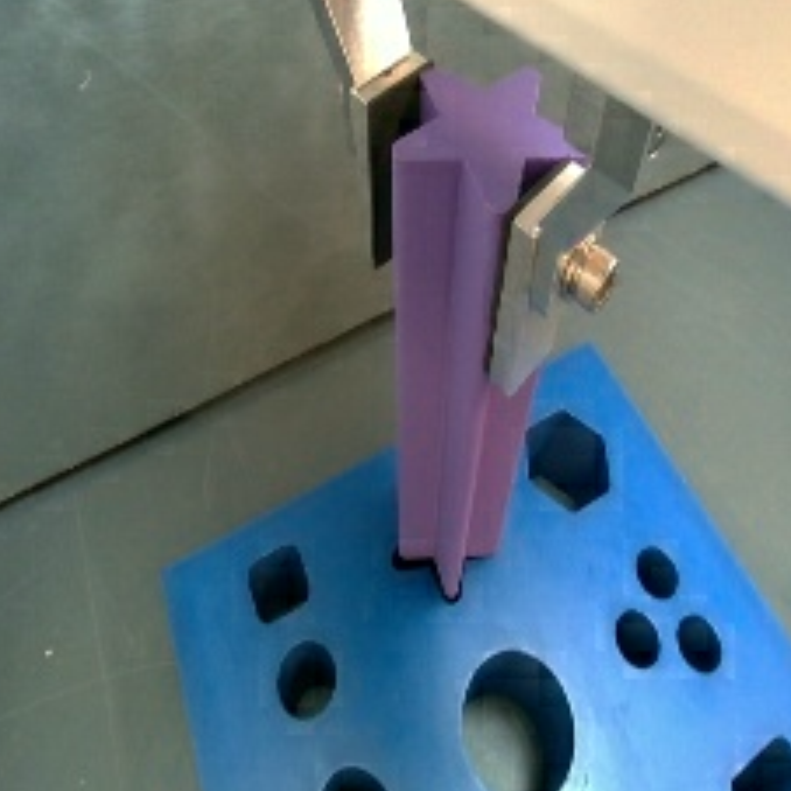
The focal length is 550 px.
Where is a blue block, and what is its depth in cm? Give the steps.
Position in the image: (670, 666)
Endpoints: (169, 598), (757, 598)
Size in pixels = 757 − 169 = 588 px
True size ≈ 25.0 cm
Depth = focal length × true size / size in pixels = 550 × 25.0 / 588 = 23.4 cm
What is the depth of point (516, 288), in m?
0.119
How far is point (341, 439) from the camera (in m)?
0.322
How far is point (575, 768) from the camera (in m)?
0.203
